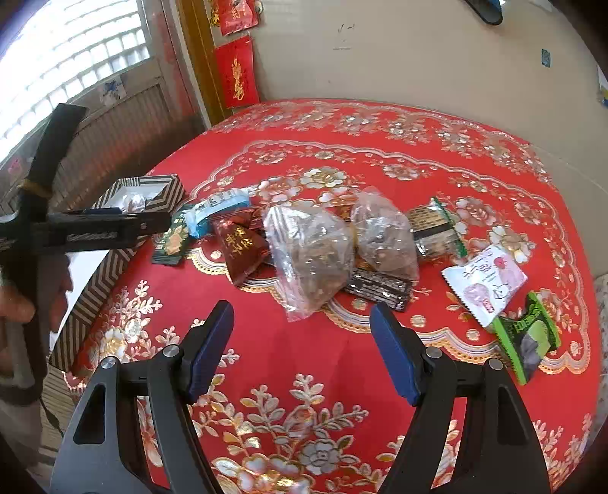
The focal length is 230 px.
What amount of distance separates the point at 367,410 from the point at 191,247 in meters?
0.233

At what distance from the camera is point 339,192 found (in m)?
0.268

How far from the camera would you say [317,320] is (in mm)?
172

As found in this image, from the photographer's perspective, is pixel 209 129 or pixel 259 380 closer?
pixel 259 380

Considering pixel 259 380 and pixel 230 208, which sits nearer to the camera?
pixel 259 380

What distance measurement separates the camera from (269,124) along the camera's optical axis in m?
0.469

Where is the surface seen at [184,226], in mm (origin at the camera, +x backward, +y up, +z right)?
(-254, 26, -139)

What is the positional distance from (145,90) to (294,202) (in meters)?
0.674

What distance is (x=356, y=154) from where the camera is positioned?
12.73 inches

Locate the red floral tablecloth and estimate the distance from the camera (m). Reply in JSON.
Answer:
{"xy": [304, 364], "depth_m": 0.151}

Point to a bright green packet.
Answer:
[530, 340]

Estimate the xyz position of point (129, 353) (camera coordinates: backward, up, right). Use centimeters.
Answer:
(-16.6, -10.2, -16.8)

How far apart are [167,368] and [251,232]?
153 mm

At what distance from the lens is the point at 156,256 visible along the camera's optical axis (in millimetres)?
240

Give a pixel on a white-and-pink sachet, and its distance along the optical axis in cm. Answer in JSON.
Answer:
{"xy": [484, 281], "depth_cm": 14.7}

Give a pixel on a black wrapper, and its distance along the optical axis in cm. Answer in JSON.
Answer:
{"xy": [380, 287], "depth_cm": 17.3}

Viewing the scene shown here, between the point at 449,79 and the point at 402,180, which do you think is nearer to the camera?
the point at 402,180

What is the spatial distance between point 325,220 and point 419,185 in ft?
0.554

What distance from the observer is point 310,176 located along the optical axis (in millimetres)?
301

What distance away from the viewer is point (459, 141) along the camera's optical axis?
13.11 inches

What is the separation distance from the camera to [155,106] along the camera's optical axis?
21.15 inches
